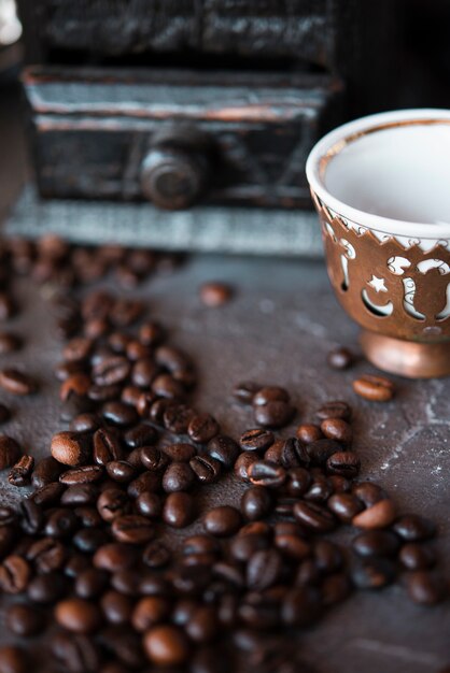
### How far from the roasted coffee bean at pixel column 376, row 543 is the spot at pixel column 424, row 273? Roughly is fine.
approx. 72 mm

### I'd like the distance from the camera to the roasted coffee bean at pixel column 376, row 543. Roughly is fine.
approx. 298 mm

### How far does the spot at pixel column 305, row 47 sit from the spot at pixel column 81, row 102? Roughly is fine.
approx. 71 mm

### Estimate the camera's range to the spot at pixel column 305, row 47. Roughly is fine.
approx. 381 mm

